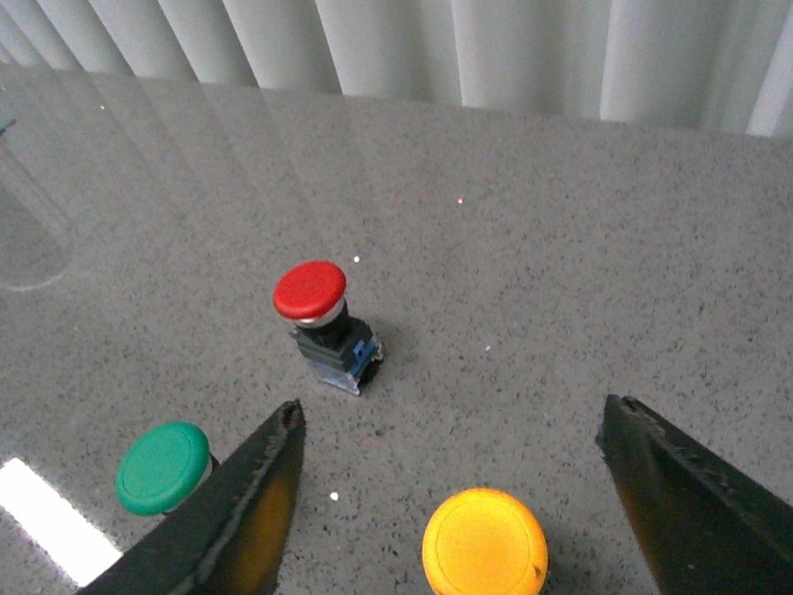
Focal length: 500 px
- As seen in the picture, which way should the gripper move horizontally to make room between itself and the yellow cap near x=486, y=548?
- left
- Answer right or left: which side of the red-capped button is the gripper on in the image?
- right
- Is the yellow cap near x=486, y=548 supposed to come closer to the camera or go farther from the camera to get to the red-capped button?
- farther
